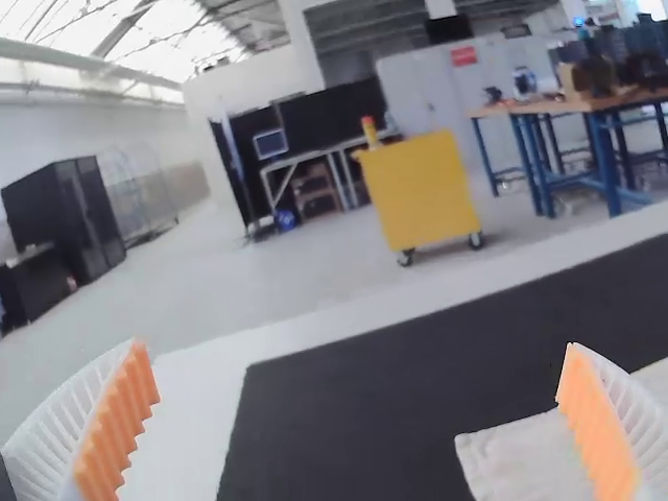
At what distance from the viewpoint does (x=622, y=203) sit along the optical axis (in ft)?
11.164

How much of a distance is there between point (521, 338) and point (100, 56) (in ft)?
28.130

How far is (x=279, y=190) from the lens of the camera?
23.044 feet

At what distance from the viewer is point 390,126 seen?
6593 millimetres

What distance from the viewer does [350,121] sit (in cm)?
677.2

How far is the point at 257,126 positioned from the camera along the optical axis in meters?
7.091

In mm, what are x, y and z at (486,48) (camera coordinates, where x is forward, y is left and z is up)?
(6096, -1460, 2444)

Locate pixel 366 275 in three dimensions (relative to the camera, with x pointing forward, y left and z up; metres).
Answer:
(4.054, -0.048, -0.099)

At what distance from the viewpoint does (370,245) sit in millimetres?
4884

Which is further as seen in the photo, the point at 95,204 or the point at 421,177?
the point at 95,204

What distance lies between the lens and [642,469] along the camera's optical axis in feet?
0.278

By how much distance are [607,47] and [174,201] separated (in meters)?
6.891

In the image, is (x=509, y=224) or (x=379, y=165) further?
(x=509, y=224)

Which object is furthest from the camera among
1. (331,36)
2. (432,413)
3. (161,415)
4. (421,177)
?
(331,36)

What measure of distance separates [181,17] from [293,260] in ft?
16.356

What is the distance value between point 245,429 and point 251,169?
6.747 m

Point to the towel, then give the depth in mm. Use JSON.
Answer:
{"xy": [522, 459], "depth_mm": 475}

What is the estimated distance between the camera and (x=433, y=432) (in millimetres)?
570
